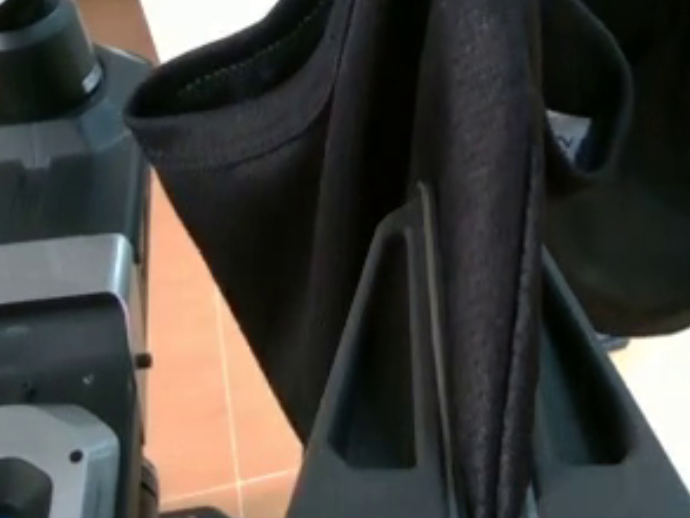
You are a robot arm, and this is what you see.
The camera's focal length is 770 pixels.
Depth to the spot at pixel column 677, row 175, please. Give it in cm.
58.8 centimetres
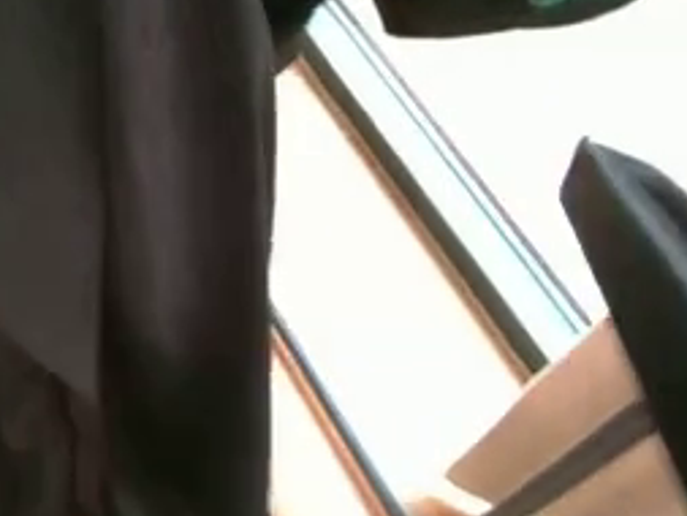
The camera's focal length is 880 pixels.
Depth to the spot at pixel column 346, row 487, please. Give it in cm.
123.1 centimetres
